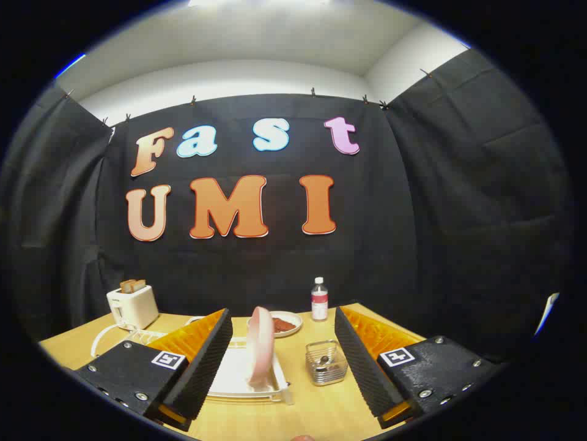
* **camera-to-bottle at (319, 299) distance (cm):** 63
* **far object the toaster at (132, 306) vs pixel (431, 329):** pixel (431, 329)
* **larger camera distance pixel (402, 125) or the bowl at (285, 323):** pixel (402, 125)
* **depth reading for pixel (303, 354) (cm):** 43
